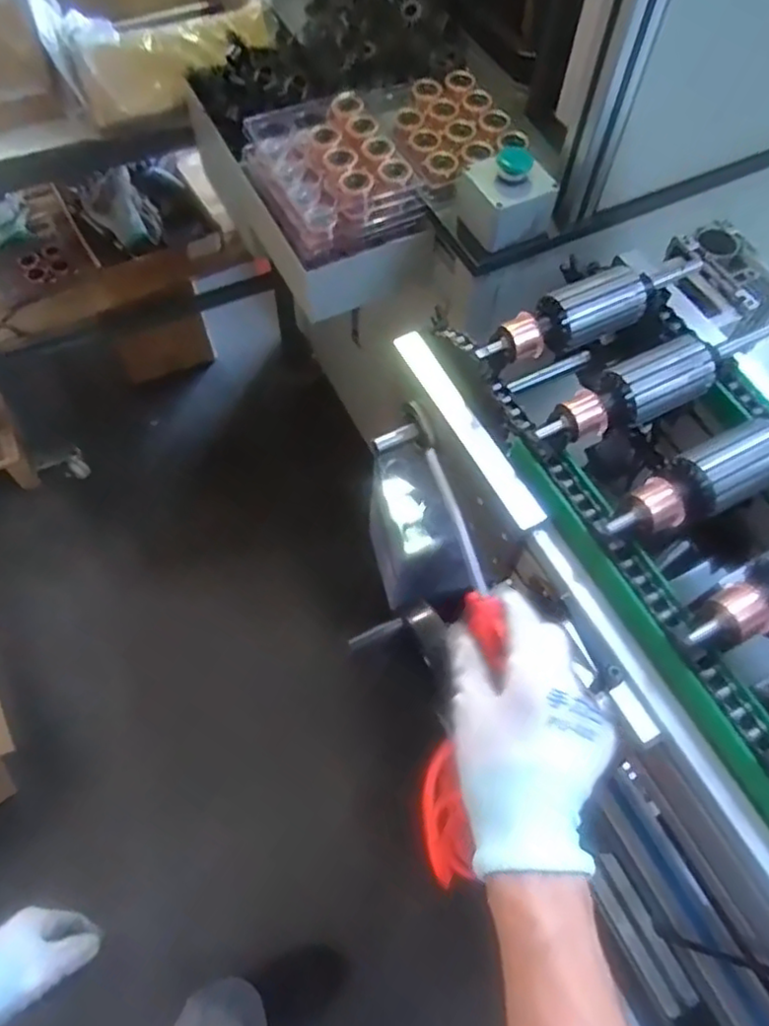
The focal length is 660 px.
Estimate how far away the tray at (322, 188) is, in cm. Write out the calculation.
Edge pixels: (245, 146), (404, 102)
True size ≈ 19.7 cm
Size in the image = √((404 − 245)² + (146 − 102)²) = 165 px
Depth = focal length × true size ÷ size in the image = 660 × 19.7 ÷ 165 = 78.8 cm
